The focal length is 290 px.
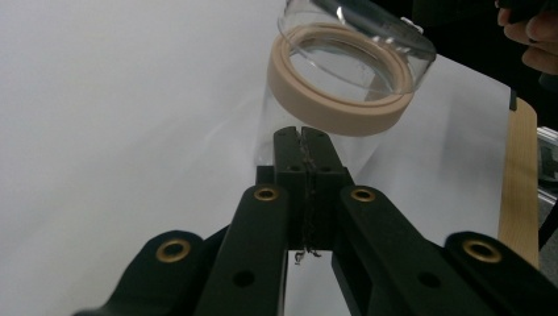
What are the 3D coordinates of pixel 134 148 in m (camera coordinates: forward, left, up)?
(0.210, 0.106, 0.007)

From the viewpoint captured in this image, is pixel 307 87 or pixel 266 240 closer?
pixel 266 240

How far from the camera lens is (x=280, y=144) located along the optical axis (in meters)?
0.11

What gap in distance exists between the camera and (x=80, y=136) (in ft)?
0.68

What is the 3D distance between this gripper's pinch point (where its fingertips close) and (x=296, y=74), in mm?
50

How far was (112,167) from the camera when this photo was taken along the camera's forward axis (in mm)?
198

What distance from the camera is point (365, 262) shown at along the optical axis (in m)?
0.06

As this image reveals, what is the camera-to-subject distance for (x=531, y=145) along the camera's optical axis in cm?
30.1

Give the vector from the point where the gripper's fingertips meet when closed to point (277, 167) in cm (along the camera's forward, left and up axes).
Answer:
(-2.2, 1.0, -0.1)

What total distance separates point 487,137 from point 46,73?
0.41 metres

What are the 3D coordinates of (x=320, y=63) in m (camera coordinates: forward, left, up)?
(0.170, -0.025, 0.056)

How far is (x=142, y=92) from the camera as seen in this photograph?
24.4cm

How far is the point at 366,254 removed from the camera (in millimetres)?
61

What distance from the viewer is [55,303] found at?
0.480 ft

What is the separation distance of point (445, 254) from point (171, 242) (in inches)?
2.35

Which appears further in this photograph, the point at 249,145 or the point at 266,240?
the point at 249,145

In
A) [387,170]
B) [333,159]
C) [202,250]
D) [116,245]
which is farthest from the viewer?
[387,170]

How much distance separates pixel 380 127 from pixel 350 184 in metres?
0.06

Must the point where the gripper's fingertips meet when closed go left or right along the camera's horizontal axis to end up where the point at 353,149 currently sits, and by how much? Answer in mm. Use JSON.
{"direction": "right", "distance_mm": 30}

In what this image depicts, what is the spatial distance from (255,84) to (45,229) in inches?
7.58

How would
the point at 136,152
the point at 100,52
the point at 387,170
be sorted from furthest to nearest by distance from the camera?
the point at 100,52 > the point at 387,170 > the point at 136,152

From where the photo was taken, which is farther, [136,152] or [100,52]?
[100,52]

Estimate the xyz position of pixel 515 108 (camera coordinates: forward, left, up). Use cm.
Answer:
(33.9, -28.3, 5.9)

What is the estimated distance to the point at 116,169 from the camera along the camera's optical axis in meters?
0.20

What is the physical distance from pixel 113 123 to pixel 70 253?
101 millimetres

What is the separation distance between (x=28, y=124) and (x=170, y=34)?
15.6 cm

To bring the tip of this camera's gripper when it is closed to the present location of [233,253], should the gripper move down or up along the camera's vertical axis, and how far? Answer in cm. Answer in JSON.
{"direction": "down", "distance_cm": 1.7}
